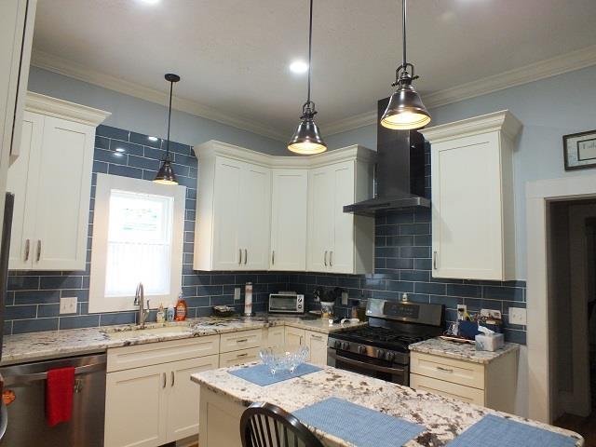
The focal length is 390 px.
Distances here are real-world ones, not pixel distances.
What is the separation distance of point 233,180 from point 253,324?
137cm

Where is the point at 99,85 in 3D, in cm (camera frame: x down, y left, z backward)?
(-115, 165, -327)

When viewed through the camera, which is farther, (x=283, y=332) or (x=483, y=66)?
(x=283, y=332)

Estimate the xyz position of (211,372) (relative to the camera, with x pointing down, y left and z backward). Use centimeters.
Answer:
(75, 44, -200)

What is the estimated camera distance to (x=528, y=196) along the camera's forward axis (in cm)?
296

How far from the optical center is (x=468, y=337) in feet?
9.95

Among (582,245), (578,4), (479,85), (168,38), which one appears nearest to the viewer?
(578,4)

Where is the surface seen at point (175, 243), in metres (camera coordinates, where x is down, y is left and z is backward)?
(0.19, 1.14, -3.69)

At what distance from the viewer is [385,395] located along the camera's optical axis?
172 cm

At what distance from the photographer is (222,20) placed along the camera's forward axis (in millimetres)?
2498

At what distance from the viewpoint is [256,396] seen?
1.67 metres

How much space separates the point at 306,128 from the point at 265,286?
2.63 metres

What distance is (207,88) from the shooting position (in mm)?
3484

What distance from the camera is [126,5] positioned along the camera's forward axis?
2.36 metres

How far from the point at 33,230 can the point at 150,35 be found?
4.95ft

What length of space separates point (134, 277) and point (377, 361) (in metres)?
2.16

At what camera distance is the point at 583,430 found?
142 inches

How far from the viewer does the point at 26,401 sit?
7.49ft

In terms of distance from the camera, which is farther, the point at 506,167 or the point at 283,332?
the point at 283,332

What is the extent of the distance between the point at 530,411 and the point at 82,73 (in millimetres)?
4235

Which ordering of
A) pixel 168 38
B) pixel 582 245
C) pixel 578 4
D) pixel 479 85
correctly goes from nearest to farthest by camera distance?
pixel 578 4 < pixel 168 38 < pixel 479 85 < pixel 582 245

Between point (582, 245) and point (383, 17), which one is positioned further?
point (582, 245)

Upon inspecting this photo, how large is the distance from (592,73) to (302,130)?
2208mm
